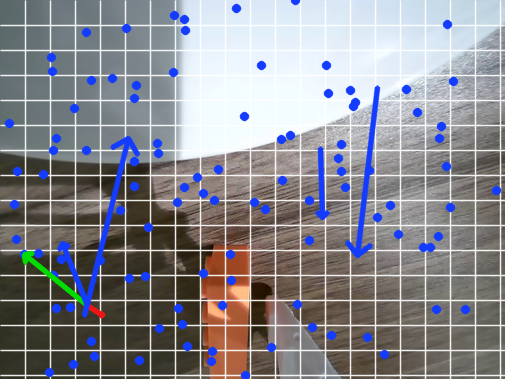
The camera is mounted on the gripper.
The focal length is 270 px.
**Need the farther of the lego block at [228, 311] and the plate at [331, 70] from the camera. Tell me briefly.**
Looks like the lego block.

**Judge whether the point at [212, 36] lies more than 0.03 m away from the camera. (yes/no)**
yes

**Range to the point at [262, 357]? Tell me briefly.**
0.114 m.

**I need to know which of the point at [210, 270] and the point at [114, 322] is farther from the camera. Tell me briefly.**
The point at [114, 322] sits farther back.

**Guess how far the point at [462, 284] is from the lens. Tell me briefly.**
Close to 0.100 m.

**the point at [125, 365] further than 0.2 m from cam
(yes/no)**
no

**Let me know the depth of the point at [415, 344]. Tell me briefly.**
0.111 m from the camera.

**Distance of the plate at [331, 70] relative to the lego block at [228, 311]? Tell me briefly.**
approx 0.068 m

